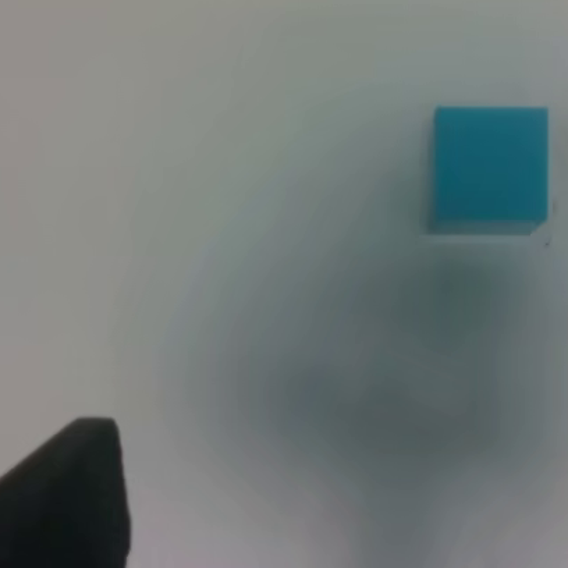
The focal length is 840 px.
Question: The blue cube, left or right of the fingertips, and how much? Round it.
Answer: right by 4cm

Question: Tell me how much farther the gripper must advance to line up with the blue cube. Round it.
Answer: 18cm

